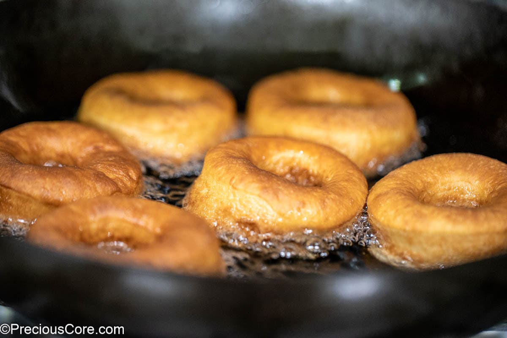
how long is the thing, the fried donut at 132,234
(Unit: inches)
That's around 3.2 inches.
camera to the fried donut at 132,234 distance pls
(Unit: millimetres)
Estimated at 374 millimetres.
